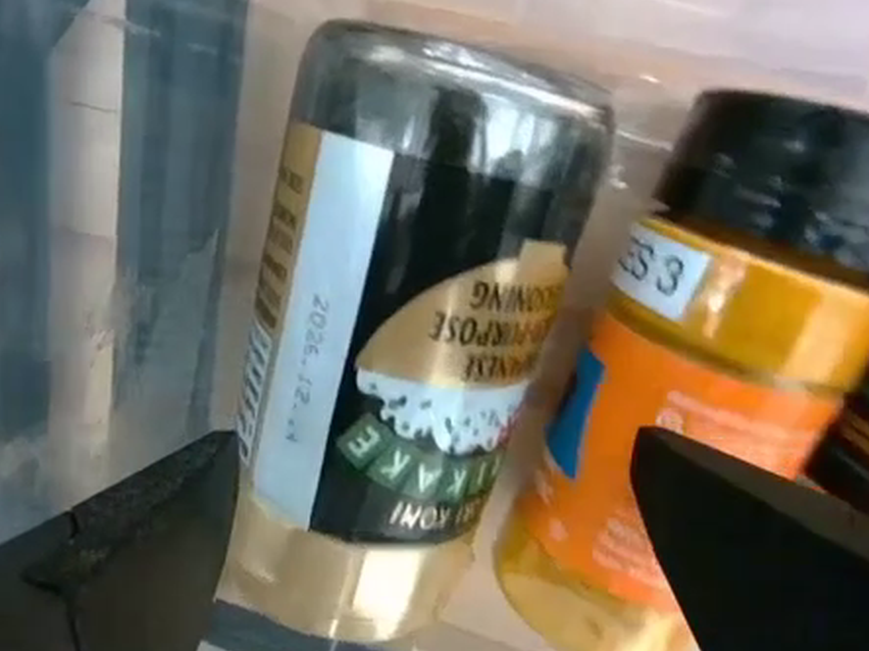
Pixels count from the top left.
Operator: Say how far the tool tip is from the gold label at (393,357).
Robot: 1.8 centimeters
Operator: For this frame, decide whether the end effector is aligned with the orange jar at (687,377) to within 2 centimeters.
[a] Yes [b] No
Robot: b
Operator: How much further along its pointing direction must the tool tip go to reach the level of the orange jar at (687,377)?
Robot: 0.7 centimeters
